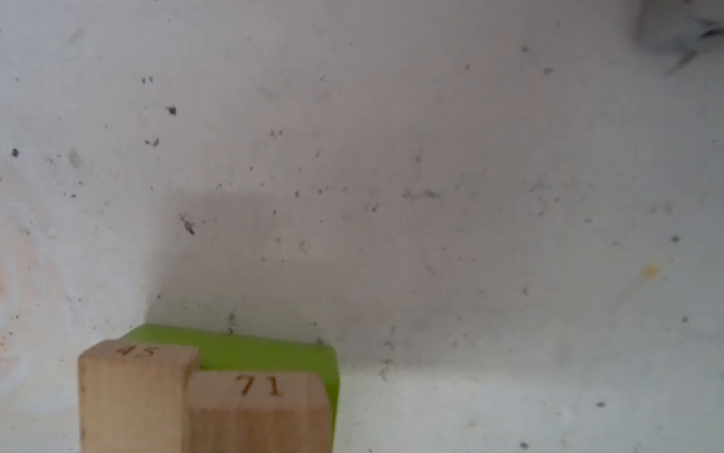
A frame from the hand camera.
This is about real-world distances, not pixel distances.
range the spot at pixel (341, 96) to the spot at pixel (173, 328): 0.079 meters
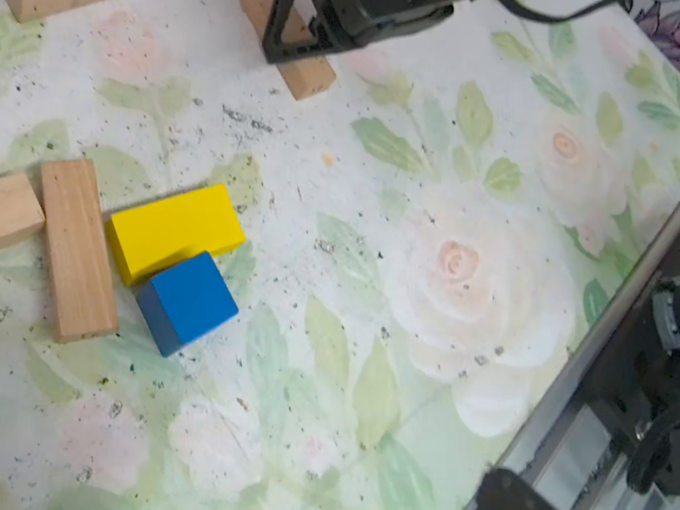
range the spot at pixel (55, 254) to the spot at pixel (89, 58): 0.111 meters
